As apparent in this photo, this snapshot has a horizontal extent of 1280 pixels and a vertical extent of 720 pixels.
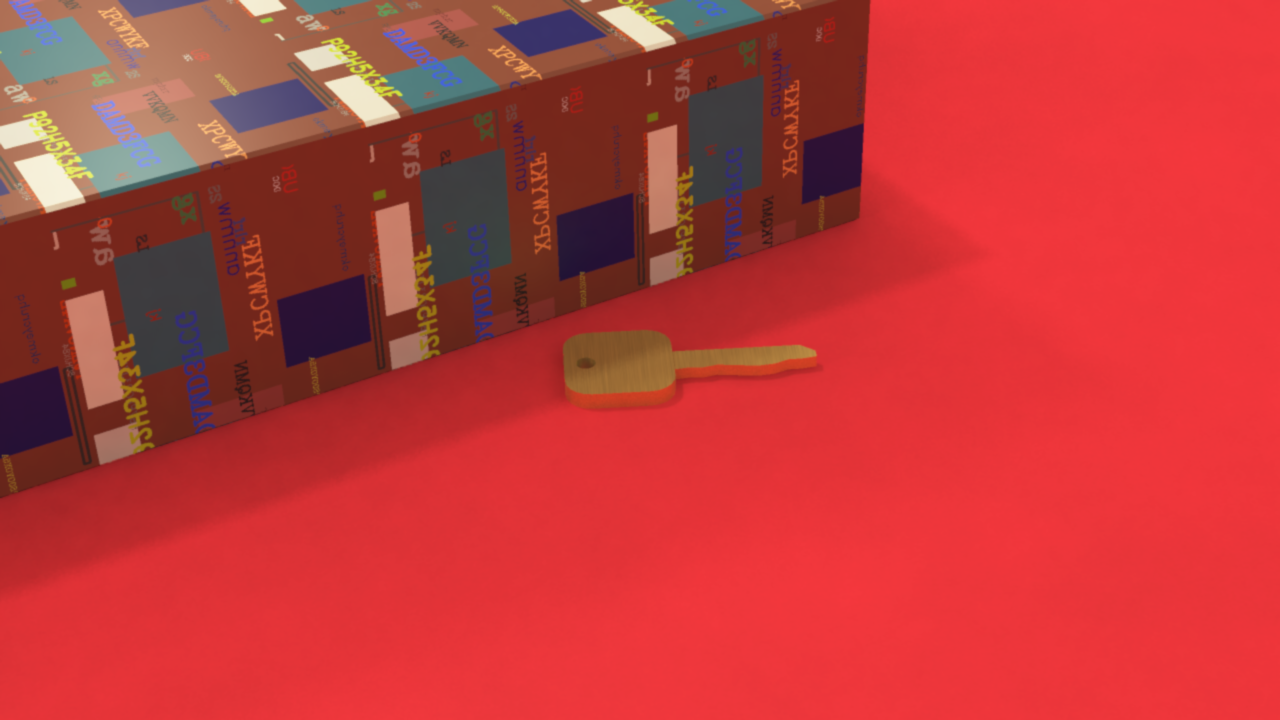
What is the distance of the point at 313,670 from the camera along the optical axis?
33.6 centimetres

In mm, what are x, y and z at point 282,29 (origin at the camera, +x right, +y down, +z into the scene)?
(-74, -69, 413)

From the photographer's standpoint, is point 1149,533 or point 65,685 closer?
point 65,685

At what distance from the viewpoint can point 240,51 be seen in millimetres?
405

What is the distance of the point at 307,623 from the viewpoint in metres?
0.35

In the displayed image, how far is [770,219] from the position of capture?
44.3 cm

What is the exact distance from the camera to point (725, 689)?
1.085 ft

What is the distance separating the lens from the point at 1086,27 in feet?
1.78

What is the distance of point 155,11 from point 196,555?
127mm

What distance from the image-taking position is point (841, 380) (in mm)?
405

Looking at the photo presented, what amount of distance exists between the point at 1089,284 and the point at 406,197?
0.494ft

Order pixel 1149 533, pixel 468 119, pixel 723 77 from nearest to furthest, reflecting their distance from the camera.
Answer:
1. pixel 1149 533
2. pixel 468 119
3. pixel 723 77

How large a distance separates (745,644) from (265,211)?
0.12 meters

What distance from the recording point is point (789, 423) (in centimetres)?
39.3

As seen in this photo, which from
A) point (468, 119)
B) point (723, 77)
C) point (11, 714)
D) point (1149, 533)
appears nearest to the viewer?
point (11, 714)

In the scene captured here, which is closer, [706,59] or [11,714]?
[11,714]

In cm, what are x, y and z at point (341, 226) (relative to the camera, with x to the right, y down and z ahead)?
(-5.8, -2.6, 38.6)

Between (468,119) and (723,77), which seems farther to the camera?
(723,77)

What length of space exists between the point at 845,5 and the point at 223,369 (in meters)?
0.15

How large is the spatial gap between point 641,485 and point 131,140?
116 mm

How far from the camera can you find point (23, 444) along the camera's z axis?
1.224ft

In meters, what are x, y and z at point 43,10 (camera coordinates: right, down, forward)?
(-0.127, -0.074, 0.423)

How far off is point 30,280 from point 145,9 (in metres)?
0.09
